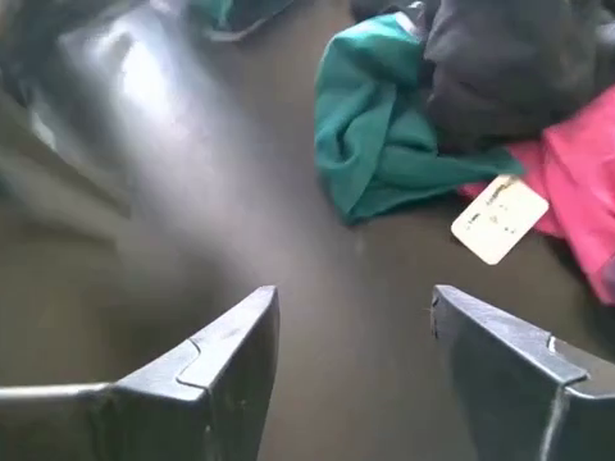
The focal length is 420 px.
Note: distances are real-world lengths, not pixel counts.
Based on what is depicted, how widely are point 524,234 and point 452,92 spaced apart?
9.5 centimetres

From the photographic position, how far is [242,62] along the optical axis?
372 millimetres

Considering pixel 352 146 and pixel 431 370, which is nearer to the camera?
pixel 431 370

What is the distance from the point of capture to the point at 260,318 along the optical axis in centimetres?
8.4

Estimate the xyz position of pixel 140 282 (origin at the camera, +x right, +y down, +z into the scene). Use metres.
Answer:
(-0.107, 0.033, 0.271)

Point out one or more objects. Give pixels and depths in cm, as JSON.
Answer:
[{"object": "black towel", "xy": [519, 65], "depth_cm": 22.3}, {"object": "teal towel", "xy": [372, 123], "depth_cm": 26.5}]

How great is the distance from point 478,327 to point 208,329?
0.05 metres

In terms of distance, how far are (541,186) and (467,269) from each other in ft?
0.22

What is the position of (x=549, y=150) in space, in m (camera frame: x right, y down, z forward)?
(0.148, -0.049, 0.247)

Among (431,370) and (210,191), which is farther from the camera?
(210,191)

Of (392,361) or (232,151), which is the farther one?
(232,151)

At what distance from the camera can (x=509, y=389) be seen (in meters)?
0.07

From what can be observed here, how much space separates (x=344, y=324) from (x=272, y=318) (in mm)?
147

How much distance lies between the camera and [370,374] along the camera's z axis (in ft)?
0.72

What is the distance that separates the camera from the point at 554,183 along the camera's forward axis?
23.7 centimetres

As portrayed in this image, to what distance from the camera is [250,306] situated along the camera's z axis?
9.2 centimetres

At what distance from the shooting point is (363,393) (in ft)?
0.70

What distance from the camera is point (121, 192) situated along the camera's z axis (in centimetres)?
31.5
